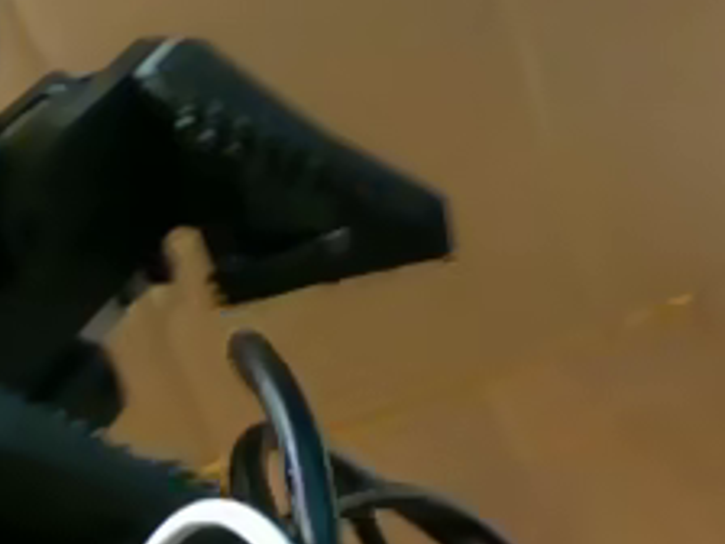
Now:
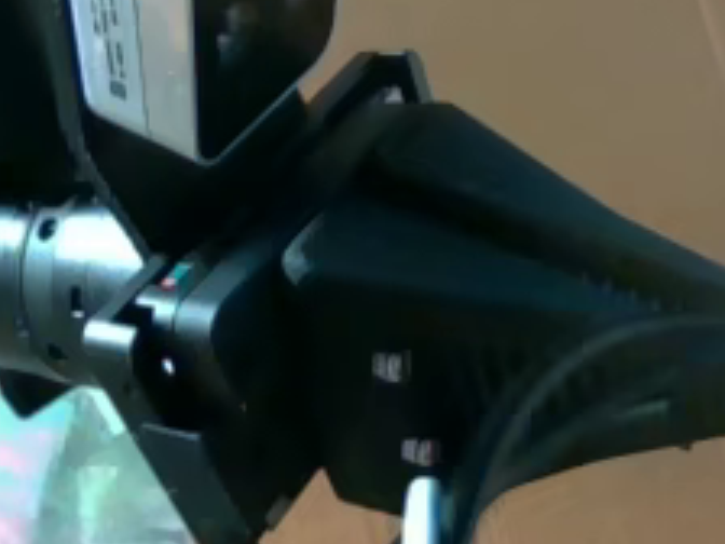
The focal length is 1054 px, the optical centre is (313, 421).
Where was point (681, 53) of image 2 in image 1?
[509, 120]
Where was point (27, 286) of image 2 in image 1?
moved
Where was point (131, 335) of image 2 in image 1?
moved
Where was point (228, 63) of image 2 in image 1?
moved
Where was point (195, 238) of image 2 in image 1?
moved
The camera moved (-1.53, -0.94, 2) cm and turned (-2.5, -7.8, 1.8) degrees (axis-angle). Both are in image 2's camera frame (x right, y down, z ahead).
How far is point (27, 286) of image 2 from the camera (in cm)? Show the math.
Same point in image 1: it moved, so can't triangulate
Depth by eye ≈ 23.7 cm
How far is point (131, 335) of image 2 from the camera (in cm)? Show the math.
Same point in image 1: it moved, so can't triangulate
Depth by eye ≈ 17.9 cm
